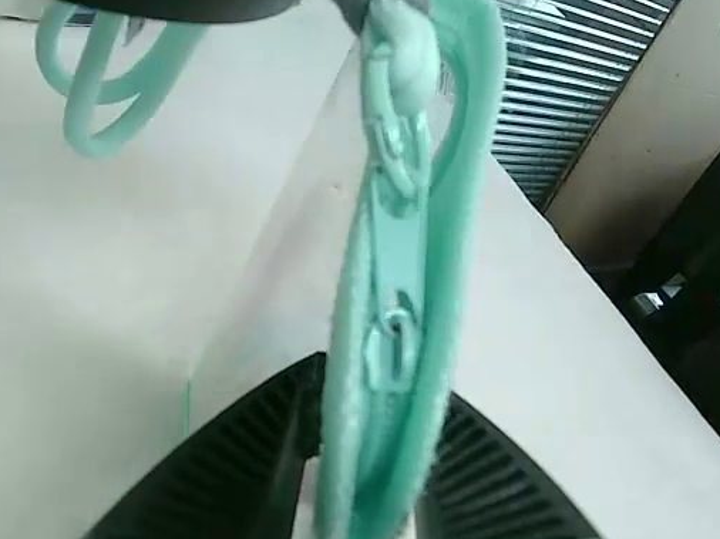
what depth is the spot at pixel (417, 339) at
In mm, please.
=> I'd estimate 101 mm.
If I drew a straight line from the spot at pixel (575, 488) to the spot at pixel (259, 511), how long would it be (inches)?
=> I'd say 12.3 in.
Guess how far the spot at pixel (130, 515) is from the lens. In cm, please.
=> Depth: 9.0 cm.
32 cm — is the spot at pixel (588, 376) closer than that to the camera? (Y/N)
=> N
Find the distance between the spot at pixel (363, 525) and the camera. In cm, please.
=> Around 10.5 cm.
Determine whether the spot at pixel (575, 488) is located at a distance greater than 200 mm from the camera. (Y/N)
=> Y
